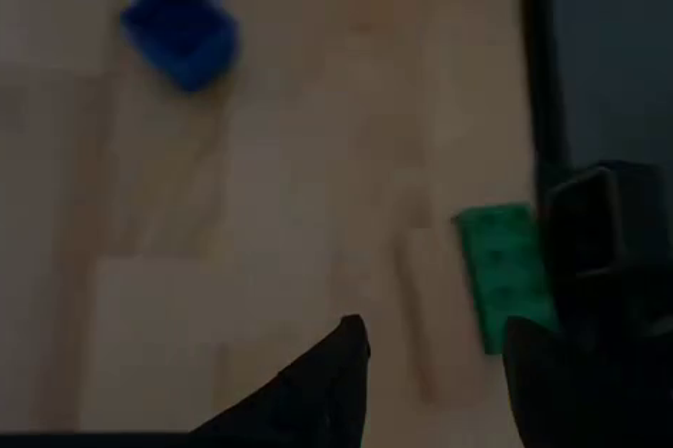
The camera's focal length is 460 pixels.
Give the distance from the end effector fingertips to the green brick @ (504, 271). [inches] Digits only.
4.0
